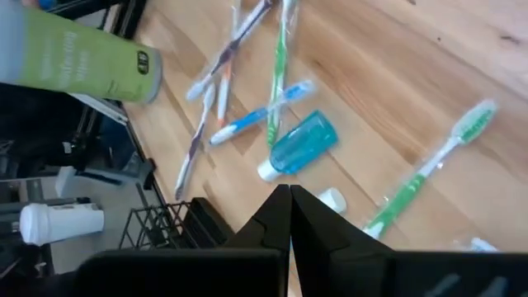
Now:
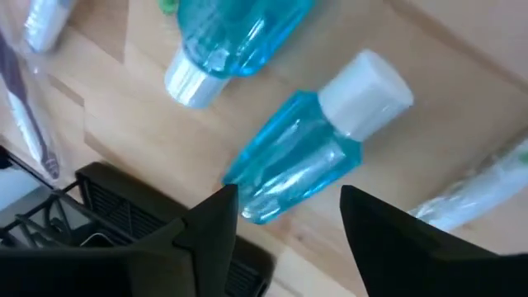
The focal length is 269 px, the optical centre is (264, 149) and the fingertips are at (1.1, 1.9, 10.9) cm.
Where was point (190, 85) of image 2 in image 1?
[266, 171]
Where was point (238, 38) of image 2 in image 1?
[287, 160]
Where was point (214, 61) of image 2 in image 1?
[278, 165]
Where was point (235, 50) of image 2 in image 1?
[285, 164]
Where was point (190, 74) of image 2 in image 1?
[268, 167]
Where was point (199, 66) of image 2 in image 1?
[272, 166]
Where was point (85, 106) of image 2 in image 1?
[214, 169]
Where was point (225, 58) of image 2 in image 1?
[282, 166]
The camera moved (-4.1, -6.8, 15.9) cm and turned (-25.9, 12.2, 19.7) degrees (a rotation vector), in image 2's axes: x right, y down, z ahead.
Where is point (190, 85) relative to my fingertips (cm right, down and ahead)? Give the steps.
Same point in image 1: (266, 171)
Lens distortion: small
Without the rotation = (266, 171) rotated by (25.9, -12.2, -19.7) degrees = (192, 54)
Disparity in y = 54 − 85 = -31 px
Pixels from centre = 54 − 149 = -95 px
Depth = (focal length × move down − pixels from centre × move ahead) / disparity = (269 × (-6.8) − (-95) × 15.9) / (-31) = (-1829.2 − (-1510.5)) / (-31) = -318.7 / (-31) = 10.3 cm
Right of the camera = (x − centre x) × depth / focal length = (190 − 264) × 10.3 / 269 = -2.8 cm
Down from the camera = (y − centre y) × depth / focal length = (85 − 149) × 10.3 / 269 = -2.5 cm
From the fingertips = (right, down, depth) − fingertips = (-2.8, -2.5, 10.3) − (1.1, 1.9, 10.9) = (-3.9, -4.4, -0.6) cm
Would closing now pinch that exact spot? no
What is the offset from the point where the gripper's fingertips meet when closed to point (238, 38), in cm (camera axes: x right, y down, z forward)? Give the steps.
Same point in image 1: (287, 160)
Lens distortion: small, but the shift is too small to rely on once the turn is undone
Depth ≈ 8.9 cm
Right of the camera = (x − centre x) × depth / focal length = (238 − 264) × 8.9 / 269 = -0.9 cm
Down from the camera = (y − centre y) × depth / focal length = (38 − 149) × 8.9 / 269 = -3.7 cm
From the fingertips = (right, down, depth) − fingertips = (-0.9, -3.7, 8.9) − (1.1, 1.9, 10.9) = (-2.0, -5.6, -2.0) cm
Would closing now pinch that exact spot? no
